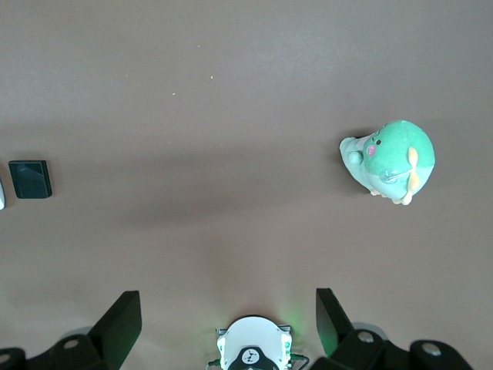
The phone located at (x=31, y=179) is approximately 8.0 centimeters in width.
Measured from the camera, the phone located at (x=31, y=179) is 63.8 centimeters away.
